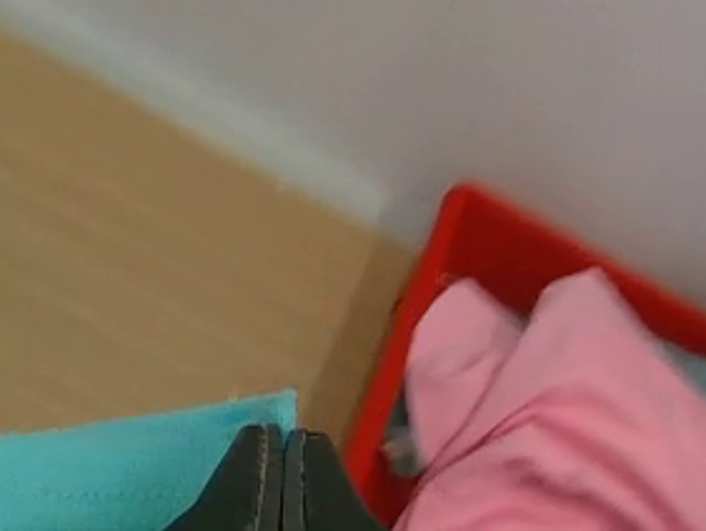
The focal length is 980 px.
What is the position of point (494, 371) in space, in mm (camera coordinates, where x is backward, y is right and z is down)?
(-553, 79, 60)

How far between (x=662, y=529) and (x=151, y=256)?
13.57 inches

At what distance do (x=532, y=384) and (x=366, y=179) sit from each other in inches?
9.68

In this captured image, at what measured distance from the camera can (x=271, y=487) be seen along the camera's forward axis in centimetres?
11.4

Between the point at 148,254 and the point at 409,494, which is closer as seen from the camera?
the point at 409,494

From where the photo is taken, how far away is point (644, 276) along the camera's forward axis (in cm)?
71.5

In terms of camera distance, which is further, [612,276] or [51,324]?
[612,276]

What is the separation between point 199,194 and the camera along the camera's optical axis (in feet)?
2.189

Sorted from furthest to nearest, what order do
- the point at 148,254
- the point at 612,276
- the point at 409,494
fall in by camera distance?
the point at 612,276 > the point at 148,254 > the point at 409,494

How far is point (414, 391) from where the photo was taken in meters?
0.553

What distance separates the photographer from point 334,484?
11.6cm

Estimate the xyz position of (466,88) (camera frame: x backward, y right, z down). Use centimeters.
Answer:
(-64.4, 7.2, -11.2)

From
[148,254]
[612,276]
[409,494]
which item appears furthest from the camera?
[612,276]

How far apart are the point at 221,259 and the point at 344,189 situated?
4.84 inches

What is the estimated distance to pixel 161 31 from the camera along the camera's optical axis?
2.242ft

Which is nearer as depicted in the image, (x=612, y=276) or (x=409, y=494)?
(x=409, y=494)

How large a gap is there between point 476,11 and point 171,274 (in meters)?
0.247

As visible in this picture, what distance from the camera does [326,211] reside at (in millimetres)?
704

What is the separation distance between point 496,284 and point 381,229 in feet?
0.316

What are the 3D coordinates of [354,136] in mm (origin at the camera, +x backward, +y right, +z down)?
(-699, 0, -90)

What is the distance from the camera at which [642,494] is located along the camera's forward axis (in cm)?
52.8

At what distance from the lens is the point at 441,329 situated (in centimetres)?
58.0

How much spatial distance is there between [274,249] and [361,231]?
72 mm
